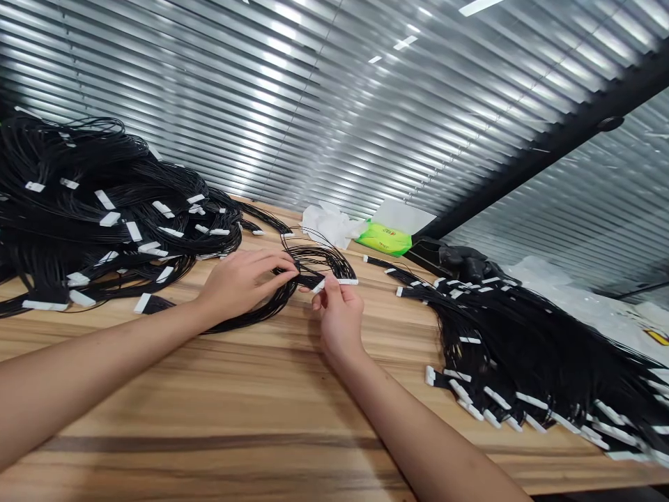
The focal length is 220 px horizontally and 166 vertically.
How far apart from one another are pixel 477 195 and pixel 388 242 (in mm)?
303

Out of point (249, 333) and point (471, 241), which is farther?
point (471, 241)

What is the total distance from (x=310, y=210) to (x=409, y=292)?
327 millimetres

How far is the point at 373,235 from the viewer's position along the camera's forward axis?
0.585 metres

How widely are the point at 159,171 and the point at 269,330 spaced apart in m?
0.328

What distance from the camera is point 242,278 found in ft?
0.733

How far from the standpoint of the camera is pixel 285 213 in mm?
539

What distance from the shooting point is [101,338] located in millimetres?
148

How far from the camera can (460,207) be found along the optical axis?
704mm

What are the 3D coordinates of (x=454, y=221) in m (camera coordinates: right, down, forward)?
(0.332, -0.114, 0.715)

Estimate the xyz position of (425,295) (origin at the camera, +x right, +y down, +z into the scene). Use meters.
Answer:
(0.178, 0.121, 0.496)

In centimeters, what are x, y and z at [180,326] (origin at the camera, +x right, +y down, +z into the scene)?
(-15.0, 9.7, 18.8)

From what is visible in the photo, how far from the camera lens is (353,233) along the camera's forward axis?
0.579 meters

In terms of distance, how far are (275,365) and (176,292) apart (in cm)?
17.0

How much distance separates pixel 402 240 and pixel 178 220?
515mm

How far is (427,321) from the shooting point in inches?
18.03

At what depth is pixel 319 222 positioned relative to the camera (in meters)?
0.521

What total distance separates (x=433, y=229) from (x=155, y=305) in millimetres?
746

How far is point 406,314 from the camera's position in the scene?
452 millimetres
